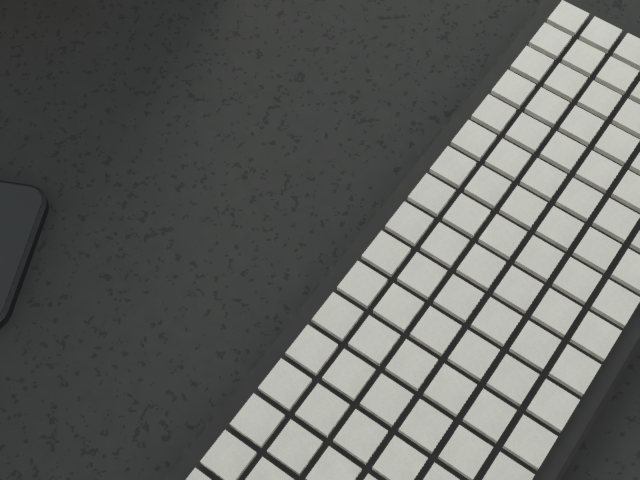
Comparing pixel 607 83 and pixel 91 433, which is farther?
pixel 607 83

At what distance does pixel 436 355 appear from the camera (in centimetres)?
40.0

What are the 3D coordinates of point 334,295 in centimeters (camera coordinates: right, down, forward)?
(0.6, 2.4, 41.0)

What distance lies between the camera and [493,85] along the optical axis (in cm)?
47.0

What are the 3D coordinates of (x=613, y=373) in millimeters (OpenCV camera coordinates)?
(124, 56, 397)

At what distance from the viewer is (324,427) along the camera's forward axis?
0.381 m

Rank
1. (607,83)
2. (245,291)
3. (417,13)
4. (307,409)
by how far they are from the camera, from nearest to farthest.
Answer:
(307,409), (245,291), (607,83), (417,13)

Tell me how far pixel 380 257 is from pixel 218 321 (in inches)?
3.07

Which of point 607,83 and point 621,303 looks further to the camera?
point 607,83

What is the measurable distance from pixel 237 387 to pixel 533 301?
0.440 ft

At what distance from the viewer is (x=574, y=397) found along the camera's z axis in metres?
0.388

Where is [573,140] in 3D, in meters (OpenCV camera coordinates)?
(0.121, -0.048, 0.451)

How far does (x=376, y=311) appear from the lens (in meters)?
0.406

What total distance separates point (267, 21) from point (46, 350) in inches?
8.33

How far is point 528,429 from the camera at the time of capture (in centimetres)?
38.2

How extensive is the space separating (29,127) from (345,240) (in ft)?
0.558

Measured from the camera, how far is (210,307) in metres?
0.425

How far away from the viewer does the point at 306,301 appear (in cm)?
41.2

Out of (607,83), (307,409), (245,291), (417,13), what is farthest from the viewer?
(417,13)

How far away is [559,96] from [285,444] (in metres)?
0.221

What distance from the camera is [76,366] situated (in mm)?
411

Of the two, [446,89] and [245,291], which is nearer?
[245,291]

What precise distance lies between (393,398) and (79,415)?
0.438 ft
